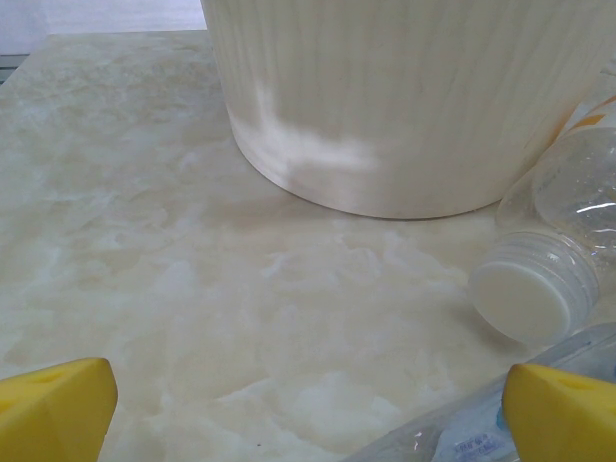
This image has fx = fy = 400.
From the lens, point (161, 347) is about 6.6 inches away.
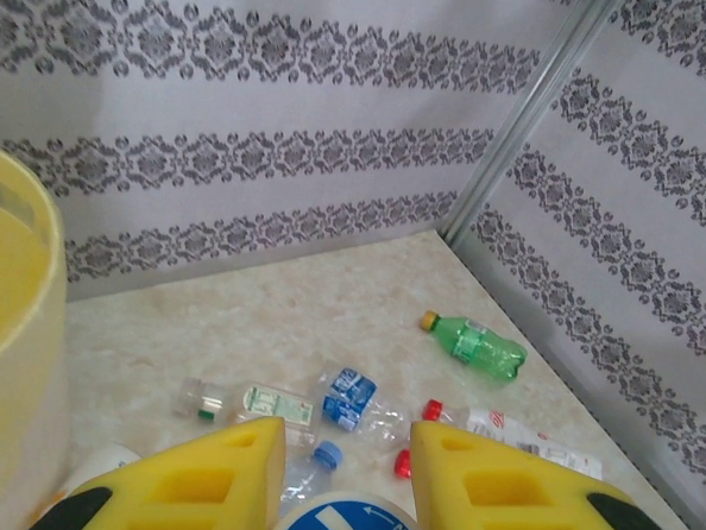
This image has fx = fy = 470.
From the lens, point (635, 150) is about 26.0 inches away.
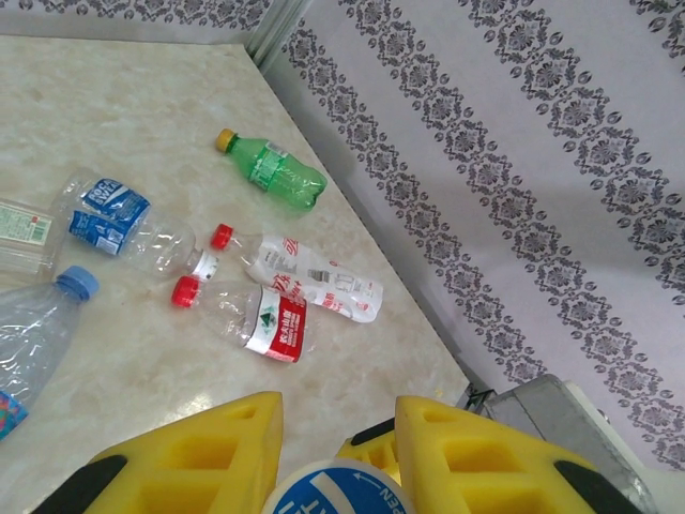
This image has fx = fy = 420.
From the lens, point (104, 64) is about 21.1 inches away.
